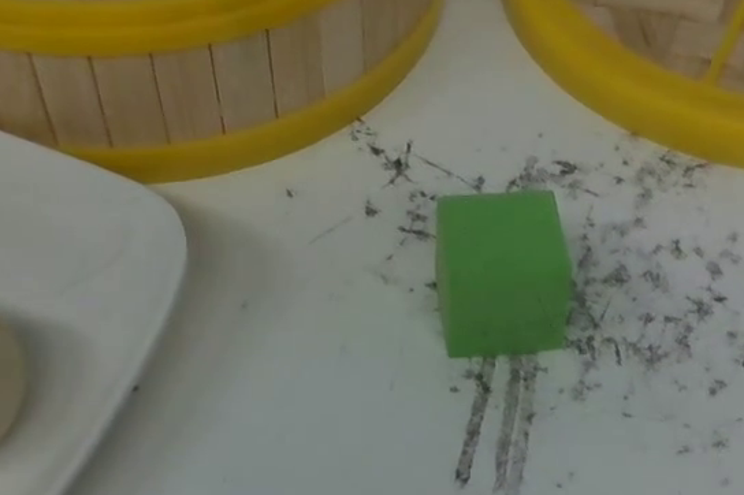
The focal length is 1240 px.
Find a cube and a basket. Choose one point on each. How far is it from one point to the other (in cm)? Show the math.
Cube: at (501, 237), depth ≈ 34.9 cm
Basket: at (167, 32), depth ≈ 36.6 cm
Offset in the image plane ≈ 11.5 cm
Depth offset = 36.6 - 34.9 = 1.7 cm
Straight-line distance = √(offset in the image plane² + depth offset²) = √(11.5² + 1.7²) = 11.6 cm
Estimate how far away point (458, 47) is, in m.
0.452
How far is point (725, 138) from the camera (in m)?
0.407
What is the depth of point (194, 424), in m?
0.354
